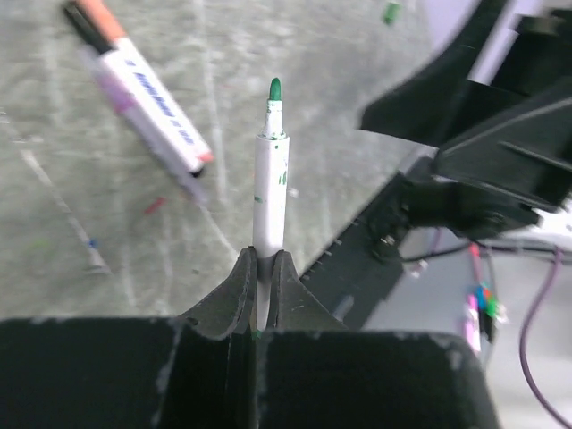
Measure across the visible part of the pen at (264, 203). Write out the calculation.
Real span ≈ 1.2 cm
Edges: (253, 203), (285, 204)
Span in the image = √((285 - 253)² + (204 - 203)²) = 32 px
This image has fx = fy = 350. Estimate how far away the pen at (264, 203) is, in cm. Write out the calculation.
Distance = focal length × real span / span in the image = 350 × 1.2 / 32 = 13.1 cm
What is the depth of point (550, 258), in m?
0.658
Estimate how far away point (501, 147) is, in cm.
16.6
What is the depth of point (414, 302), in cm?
51.6
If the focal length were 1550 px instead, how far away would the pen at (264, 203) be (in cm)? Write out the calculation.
Distance = focal length × real span / span in the image = 1550 × 1.2 / 32 = 58.1 cm
